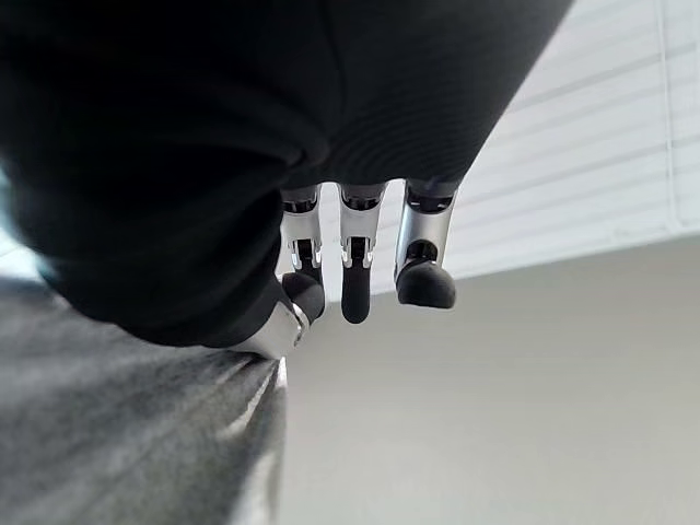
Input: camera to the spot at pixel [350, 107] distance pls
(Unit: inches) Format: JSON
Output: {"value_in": 2.7}
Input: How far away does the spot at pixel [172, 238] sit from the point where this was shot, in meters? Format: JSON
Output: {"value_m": 0.058}
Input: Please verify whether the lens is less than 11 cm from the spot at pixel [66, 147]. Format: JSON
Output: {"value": true}
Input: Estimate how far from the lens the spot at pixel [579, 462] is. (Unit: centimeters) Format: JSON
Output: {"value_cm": 45.8}
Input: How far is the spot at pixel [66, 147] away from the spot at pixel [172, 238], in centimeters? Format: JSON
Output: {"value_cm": 1.9}
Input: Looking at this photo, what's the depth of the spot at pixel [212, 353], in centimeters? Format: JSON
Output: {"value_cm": 8.9}
